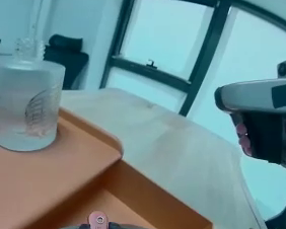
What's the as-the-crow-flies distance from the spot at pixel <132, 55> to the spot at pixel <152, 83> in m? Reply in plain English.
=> Around 0.379 meters.
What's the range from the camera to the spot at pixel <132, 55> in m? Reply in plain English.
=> Its depth is about 1.649 meters.
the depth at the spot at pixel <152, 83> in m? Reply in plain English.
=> Looks like 1.591 meters.
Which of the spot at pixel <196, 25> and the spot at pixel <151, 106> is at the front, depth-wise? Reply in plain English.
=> The spot at pixel <151, 106> is nearer the lens.
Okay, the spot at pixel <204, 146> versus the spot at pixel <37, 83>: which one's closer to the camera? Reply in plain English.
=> Closer: the spot at pixel <37, 83>
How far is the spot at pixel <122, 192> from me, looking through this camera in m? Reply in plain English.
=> The depth is 0.167 meters.
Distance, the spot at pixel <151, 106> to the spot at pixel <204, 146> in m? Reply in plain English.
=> It comes to 0.366 meters.
